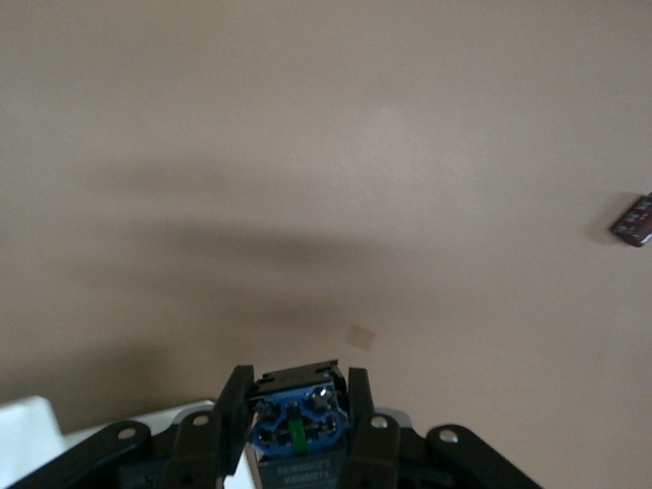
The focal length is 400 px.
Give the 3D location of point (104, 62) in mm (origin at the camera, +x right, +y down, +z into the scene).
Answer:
(-244, -200, 424)

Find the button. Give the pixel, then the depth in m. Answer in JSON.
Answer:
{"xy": [293, 426], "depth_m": 0.140}

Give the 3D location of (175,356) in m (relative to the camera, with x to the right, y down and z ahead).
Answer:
(-0.179, 0.129, 0.460)

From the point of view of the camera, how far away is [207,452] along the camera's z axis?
0.101m

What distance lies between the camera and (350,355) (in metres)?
0.449

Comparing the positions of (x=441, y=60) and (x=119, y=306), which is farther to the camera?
(x=119, y=306)

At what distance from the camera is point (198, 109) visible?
42.5 centimetres

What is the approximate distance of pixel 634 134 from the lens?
0.406 meters

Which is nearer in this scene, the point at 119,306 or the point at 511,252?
the point at 511,252

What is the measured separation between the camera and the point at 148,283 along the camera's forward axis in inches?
17.75

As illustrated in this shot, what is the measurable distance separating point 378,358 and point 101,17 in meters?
0.480

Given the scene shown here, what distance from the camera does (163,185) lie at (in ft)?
1.433

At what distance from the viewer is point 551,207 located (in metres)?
0.419

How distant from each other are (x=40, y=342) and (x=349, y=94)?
1.516 feet

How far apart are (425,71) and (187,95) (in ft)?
0.833

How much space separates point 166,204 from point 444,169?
1.008 feet

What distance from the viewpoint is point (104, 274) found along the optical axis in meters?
0.452
